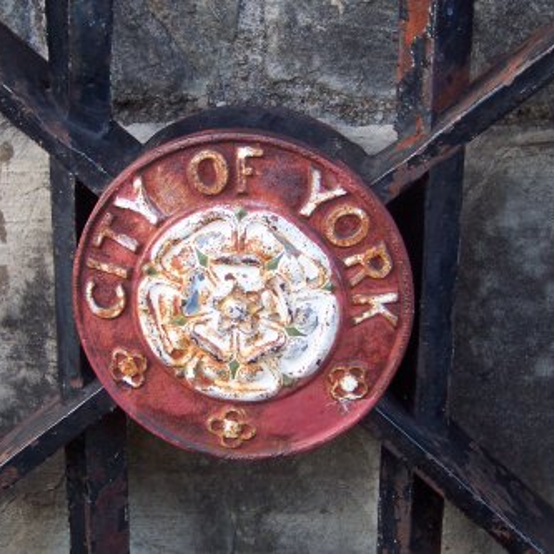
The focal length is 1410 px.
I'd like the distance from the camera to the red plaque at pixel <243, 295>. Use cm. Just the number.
103.5
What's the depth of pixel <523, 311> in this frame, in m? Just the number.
1.240
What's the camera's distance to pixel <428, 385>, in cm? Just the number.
110.6
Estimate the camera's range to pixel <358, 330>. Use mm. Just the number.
1060
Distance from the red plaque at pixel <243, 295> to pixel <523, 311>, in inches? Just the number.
12.6
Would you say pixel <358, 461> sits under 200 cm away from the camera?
yep
